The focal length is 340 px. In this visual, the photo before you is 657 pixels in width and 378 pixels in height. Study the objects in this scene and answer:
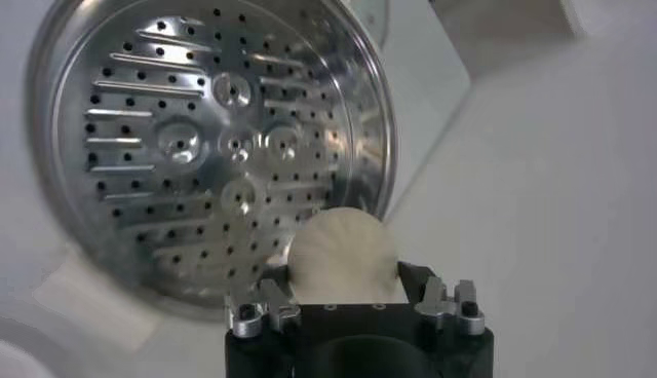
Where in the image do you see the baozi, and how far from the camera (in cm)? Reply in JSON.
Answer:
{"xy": [344, 256], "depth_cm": 24.1}

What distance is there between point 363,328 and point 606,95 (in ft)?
2.01

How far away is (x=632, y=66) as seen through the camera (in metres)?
0.54

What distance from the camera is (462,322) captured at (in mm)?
149

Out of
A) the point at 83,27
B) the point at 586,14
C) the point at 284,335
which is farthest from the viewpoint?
the point at 586,14

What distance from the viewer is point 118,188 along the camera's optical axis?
27.7cm

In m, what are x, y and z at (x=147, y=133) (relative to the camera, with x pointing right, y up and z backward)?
(-0.158, 0.053, -0.288)

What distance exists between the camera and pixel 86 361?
0.38m

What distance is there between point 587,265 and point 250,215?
0.38 m

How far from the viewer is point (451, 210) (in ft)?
1.85

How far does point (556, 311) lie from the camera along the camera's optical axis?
0.36 m

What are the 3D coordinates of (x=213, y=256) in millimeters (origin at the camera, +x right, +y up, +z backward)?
(-112, -58, -321)

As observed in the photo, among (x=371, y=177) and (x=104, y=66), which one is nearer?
(x=104, y=66)

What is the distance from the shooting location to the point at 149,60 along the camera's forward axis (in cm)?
28.9

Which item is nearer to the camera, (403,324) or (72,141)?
(403,324)

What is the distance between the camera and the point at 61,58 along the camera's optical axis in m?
0.23

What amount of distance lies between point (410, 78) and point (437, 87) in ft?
0.27

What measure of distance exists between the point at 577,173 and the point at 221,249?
47.8 centimetres

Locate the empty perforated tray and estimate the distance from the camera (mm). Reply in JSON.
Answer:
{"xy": [206, 145], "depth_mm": 317}
